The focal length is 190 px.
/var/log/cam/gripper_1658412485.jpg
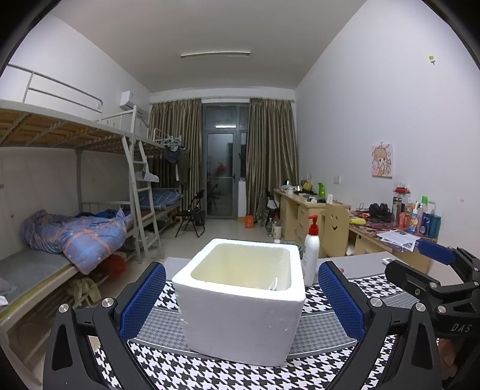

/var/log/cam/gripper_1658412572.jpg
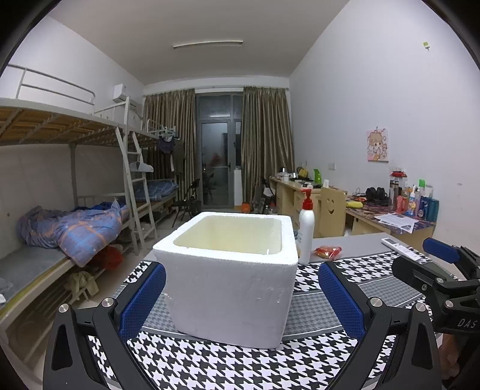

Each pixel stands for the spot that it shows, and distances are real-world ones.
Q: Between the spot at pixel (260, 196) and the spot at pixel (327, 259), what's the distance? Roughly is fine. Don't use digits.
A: Ten feet.
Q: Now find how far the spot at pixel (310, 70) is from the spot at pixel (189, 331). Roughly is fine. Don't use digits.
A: Eleven feet.
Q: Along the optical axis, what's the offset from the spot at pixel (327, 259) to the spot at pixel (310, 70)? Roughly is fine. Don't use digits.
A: Six feet.
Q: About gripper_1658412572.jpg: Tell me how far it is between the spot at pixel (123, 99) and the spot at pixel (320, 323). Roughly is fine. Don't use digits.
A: Twelve feet.
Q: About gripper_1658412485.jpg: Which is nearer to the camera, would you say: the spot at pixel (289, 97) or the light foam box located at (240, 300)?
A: The light foam box located at (240, 300).
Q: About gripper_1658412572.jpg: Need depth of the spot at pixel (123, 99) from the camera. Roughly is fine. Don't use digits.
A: Eight feet.
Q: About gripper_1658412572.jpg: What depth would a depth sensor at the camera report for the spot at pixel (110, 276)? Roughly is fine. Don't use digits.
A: Five feet.
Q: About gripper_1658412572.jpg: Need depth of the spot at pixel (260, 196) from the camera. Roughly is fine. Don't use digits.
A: Eleven feet.
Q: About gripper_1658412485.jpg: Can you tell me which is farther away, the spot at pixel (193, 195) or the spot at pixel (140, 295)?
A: The spot at pixel (193, 195).
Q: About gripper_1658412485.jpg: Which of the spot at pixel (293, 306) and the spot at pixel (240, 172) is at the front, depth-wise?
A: The spot at pixel (293, 306).
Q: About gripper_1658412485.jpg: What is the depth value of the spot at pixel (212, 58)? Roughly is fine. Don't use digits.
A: Eight feet.
